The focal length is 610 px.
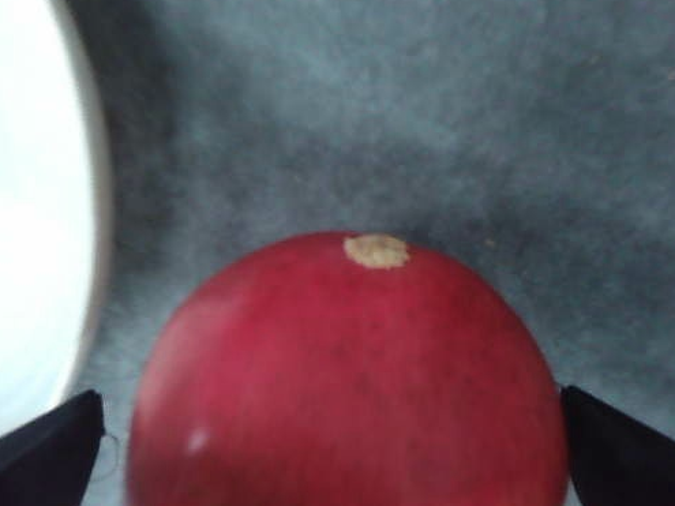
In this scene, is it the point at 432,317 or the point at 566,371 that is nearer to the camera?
the point at 432,317

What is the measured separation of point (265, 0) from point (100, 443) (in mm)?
102

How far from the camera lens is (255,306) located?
3.82 inches

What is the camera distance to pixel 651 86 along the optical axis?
4.99 inches

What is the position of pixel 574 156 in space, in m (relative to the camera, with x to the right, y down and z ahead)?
(0.051, -0.021, 0.133)

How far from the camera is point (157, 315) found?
0.168 m

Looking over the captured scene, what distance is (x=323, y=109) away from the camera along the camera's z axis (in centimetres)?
14.5

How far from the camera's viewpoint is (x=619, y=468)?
9.5 centimetres

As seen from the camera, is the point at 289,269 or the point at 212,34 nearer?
the point at 289,269

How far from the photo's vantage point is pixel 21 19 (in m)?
0.147

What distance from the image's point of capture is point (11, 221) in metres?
0.167

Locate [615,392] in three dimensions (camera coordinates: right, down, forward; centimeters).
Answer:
(6.2, 3.1, 14.0)

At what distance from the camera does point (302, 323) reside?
0.305 ft

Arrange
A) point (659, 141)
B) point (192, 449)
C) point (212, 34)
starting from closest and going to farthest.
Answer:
1. point (192, 449)
2. point (659, 141)
3. point (212, 34)

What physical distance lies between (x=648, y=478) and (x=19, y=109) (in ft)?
0.520

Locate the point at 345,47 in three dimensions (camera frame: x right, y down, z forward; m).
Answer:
(0.002, -0.047, 0.142)

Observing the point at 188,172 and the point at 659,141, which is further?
the point at 188,172

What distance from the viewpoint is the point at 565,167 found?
0.438ft

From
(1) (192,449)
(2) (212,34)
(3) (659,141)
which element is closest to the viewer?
(1) (192,449)

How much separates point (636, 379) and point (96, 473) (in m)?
0.113

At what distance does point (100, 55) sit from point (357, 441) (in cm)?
12.4

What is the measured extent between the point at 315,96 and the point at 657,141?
0.074 metres
